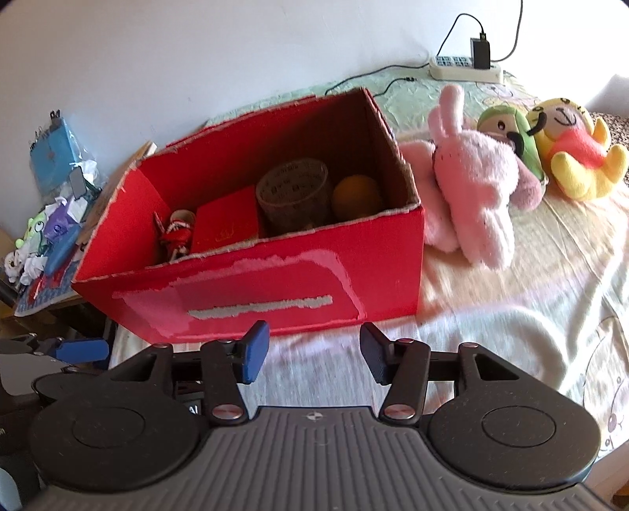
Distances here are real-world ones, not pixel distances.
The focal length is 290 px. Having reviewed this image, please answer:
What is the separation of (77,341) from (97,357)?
26mm

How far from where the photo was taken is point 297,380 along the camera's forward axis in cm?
24.0

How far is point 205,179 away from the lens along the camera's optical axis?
349 mm

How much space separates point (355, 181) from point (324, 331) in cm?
14.9

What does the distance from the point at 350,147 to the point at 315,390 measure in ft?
0.853

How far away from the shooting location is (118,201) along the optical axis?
27.8cm

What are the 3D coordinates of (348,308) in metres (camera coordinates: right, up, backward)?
(0.026, -0.043, -0.230)

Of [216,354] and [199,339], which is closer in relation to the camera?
[216,354]

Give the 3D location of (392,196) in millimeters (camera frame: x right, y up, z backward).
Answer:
(67, 52, -252)

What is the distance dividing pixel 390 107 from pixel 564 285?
421mm

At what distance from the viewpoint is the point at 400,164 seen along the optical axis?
7.12 inches

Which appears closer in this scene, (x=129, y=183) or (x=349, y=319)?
(x=349, y=319)

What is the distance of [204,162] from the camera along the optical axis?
1.073 feet

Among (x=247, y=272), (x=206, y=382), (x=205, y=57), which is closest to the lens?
(x=206, y=382)

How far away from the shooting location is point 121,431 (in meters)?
0.042

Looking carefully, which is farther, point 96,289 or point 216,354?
point 96,289

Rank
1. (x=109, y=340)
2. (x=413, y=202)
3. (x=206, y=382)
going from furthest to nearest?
(x=109, y=340)
(x=413, y=202)
(x=206, y=382)

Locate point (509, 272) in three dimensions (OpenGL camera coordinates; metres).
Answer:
(0.190, -0.018, -0.244)

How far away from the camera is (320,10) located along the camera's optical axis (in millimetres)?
491

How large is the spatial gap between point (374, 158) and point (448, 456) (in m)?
0.330

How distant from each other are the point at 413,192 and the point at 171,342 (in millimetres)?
284

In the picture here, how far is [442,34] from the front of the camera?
0.522 meters

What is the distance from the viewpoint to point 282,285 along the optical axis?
19.8 centimetres
